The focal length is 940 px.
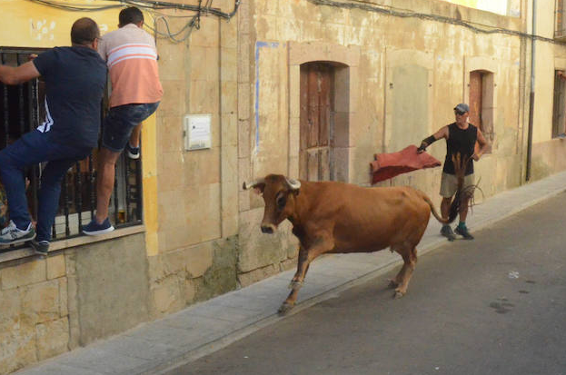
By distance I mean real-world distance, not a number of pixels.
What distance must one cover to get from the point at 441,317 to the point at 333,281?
204 cm

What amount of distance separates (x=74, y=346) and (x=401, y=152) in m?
6.78

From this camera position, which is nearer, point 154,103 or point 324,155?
point 154,103

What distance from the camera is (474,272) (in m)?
11.6

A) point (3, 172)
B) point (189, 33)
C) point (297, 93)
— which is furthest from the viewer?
point (297, 93)

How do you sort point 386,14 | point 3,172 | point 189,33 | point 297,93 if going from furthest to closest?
point 386,14
point 297,93
point 189,33
point 3,172

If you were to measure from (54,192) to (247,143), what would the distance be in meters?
3.42

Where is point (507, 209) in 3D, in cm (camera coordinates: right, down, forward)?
(408, 40, 1705)

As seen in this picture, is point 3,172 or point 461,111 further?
point 461,111

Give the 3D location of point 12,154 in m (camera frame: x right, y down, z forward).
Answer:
(-2.19, -0.26, 7.77)

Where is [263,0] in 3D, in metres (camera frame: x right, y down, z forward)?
(-0.22, -2.21, 11.38)

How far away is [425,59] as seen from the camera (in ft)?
52.4

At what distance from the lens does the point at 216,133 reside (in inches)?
415

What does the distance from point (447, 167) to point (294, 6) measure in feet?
11.3

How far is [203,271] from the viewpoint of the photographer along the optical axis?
34.1 feet

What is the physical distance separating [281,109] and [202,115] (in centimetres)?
188

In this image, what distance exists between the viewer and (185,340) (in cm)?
885

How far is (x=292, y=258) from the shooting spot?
40.1 feet

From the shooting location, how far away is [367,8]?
13.9 metres

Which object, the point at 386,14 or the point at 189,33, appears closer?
the point at 189,33

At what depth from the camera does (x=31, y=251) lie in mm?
8065

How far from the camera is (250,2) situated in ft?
36.4

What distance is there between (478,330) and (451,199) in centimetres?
494
